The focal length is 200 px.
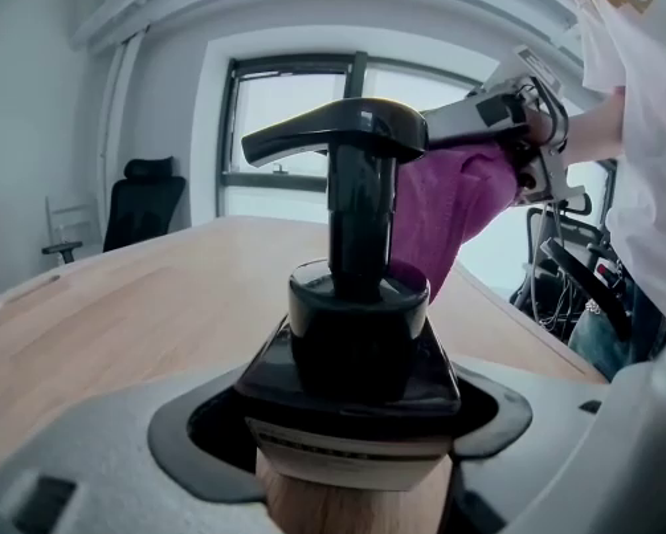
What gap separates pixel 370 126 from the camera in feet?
0.191

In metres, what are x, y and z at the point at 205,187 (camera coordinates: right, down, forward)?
(-0.836, -0.511, 1.138)

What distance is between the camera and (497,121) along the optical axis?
9.6 centimetres

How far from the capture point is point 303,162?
1207 millimetres

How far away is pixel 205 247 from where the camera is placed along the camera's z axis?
0.345 m

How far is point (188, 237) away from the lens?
391 mm

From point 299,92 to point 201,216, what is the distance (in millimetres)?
1029

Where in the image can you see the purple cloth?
[448,203]

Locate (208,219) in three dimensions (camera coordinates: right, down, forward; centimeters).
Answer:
(-85.2, -31.8, 122.9)

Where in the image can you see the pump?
(348,130)

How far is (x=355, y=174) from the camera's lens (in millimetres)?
67

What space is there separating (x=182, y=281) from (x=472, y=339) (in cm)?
34.3

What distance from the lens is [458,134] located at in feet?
0.349

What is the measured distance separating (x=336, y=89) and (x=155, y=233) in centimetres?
136.2

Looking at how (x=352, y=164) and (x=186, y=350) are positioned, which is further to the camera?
(x=186, y=350)

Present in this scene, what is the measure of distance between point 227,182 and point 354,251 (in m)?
1.515

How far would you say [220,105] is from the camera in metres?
1.017

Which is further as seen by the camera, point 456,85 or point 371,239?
point 456,85

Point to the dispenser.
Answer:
(354, 355)

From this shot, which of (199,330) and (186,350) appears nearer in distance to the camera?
(186,350)
